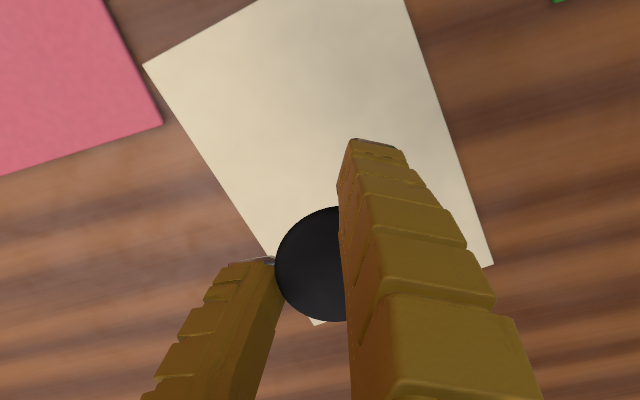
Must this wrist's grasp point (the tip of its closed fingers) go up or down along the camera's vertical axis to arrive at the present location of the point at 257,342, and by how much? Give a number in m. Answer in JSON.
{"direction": "down", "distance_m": 0.020}

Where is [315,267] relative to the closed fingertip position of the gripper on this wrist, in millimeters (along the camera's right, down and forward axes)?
(-9, 1, -8)

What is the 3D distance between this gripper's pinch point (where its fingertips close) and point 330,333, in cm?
17.5

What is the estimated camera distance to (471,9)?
19.5cm

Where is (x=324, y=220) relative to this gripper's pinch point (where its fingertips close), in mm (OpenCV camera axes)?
(-6, -14, -14)

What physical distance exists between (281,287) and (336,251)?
2.2 cm

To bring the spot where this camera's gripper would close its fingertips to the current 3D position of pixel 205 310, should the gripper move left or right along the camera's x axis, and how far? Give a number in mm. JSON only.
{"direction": "left", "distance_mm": 42}

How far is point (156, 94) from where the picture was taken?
21.5 cm

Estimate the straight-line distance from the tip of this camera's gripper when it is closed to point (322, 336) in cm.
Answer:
17.8

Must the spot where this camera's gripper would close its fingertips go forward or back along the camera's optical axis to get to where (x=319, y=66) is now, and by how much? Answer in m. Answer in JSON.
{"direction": "forward", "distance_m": 0.066}

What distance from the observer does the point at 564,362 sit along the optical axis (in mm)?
309

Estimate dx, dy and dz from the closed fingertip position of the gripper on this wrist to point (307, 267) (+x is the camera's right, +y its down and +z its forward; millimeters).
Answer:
(-11, 1, -8)

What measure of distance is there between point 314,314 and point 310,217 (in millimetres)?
36

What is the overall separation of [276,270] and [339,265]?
0.81 inches

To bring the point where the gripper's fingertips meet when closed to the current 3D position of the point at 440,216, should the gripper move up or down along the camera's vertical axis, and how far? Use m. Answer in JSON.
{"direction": "up", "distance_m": 0.017}

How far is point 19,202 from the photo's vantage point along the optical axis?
24.8cm

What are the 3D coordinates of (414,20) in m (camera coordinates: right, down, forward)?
(0.046, -0.087, 0.197)

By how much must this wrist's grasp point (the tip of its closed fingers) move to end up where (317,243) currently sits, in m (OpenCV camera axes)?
(-0.008, -0.007, -0.011)

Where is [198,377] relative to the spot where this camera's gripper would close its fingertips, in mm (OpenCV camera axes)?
(-38, 24, -38)

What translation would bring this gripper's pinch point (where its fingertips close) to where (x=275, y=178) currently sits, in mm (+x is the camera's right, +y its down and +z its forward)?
(-33, -33, 96)
